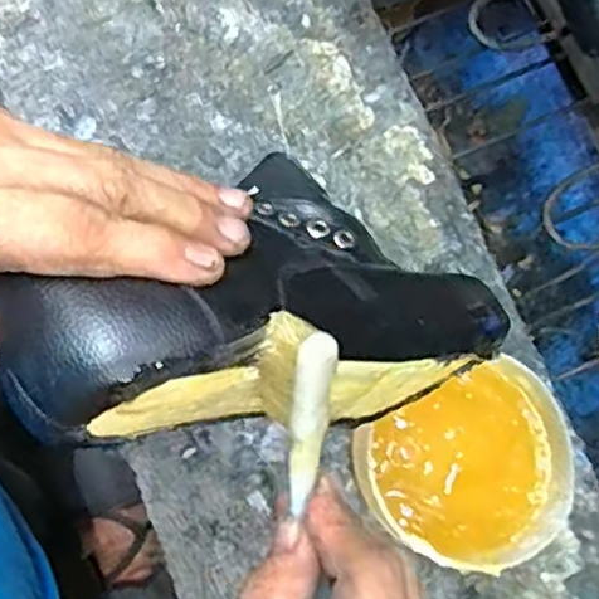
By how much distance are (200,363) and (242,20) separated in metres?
0.501

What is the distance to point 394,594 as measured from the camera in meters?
0.285

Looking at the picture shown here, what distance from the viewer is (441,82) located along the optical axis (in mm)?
1462

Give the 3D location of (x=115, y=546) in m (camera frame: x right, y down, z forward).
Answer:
(-0.279, 0.367, 1.191)

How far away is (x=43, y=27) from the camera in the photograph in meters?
0.658

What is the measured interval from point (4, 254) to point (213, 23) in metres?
0.492

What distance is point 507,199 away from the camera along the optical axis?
1.438 meters

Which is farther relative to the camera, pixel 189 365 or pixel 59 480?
pixel 59 480

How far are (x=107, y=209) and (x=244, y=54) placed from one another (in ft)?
1.517

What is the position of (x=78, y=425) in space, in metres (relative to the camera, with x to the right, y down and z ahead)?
(-0.076, 0.043, 0.267)

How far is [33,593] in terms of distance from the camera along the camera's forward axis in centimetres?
40.1

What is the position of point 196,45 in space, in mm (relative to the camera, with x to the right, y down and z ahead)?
(-91, -224, 679)

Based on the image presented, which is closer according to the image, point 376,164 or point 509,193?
point 376,164

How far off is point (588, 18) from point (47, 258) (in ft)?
1.785

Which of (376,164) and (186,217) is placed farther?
(376,164)

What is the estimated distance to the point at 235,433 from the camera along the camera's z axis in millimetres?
626

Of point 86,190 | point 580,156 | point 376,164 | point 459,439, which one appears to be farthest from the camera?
point 580,156

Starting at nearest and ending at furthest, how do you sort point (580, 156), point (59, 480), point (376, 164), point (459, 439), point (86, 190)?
point (86, 190) → point (459, 439) → point (376, 164) → point (59, 480) → point (580, 156)

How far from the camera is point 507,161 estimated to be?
4.712ft

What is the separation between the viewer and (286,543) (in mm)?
310

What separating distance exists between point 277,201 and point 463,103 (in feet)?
3.893

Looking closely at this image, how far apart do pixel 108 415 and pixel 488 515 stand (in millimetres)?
412

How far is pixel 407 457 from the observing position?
24.08 inches
